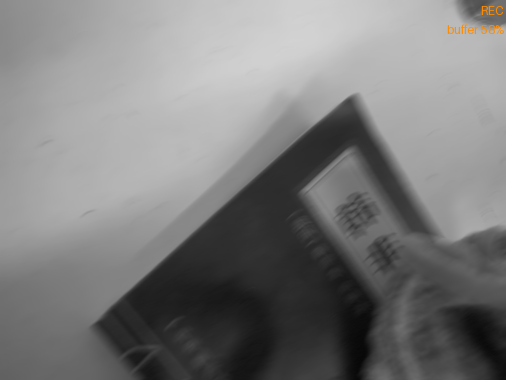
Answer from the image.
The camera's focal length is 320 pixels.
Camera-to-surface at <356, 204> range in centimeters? about 13.7 centimetres
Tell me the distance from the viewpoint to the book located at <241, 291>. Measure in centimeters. about 11.5 centimetres
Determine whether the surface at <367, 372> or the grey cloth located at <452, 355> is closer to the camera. the grey cloth located at <452, 355>
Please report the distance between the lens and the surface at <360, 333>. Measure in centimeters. about 12.9 centimetres
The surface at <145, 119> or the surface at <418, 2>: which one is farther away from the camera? the surface at <418, 2>
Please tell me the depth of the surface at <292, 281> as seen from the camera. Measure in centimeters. about 12.3 centimetres
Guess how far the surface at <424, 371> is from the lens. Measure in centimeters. about 9.9 centimetres
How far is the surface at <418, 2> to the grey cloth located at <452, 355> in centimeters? about 22.7 centimetres
